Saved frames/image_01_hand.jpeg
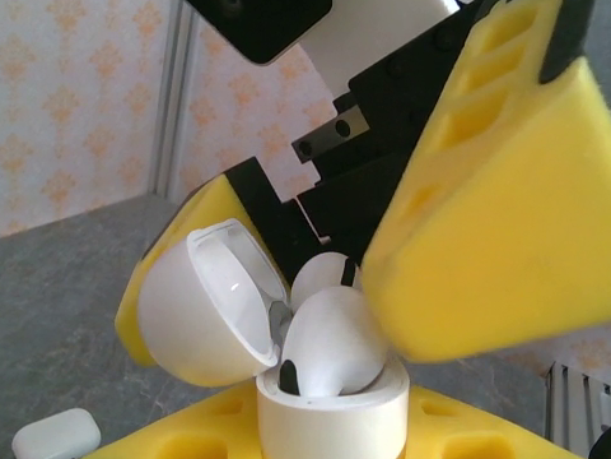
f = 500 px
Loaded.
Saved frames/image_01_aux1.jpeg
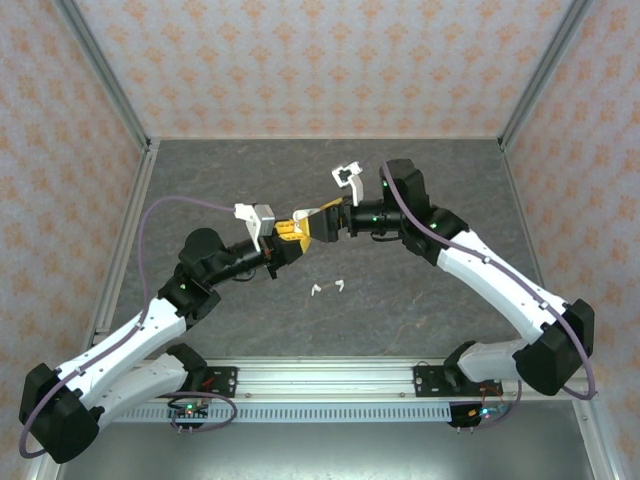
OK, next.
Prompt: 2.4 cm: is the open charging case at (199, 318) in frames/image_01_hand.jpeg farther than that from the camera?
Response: yes

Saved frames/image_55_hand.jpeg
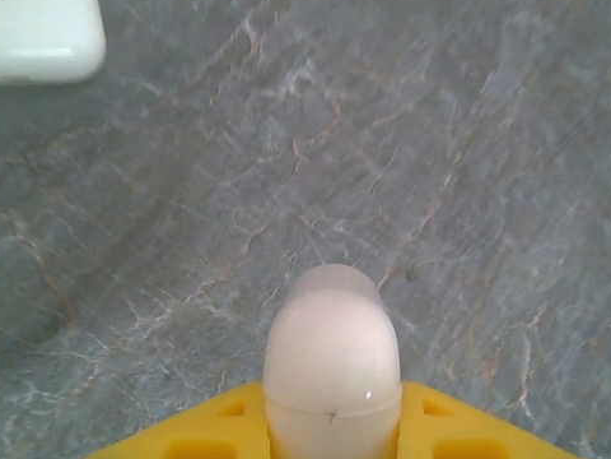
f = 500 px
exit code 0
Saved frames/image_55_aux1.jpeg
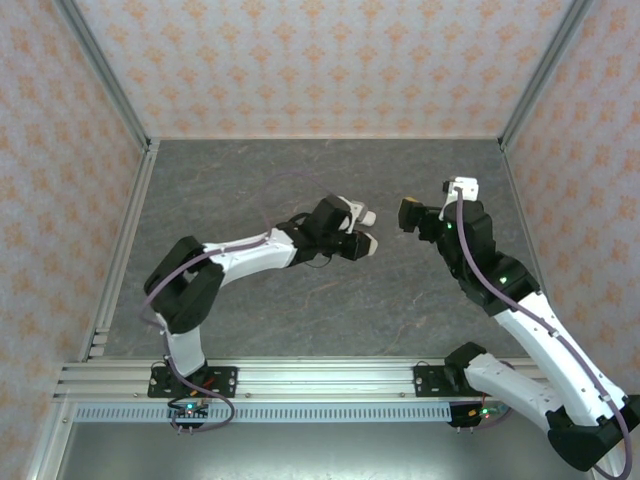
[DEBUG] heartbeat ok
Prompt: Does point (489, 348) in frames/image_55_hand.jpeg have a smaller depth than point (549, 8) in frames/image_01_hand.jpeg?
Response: no

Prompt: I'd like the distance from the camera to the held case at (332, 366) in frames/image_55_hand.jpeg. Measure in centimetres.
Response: 7.2 cm

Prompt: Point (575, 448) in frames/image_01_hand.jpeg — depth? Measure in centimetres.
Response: 56.1 cm

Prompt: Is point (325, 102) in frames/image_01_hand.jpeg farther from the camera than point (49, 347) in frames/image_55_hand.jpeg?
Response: yes

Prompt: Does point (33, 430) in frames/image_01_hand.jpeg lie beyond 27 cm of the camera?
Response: yes

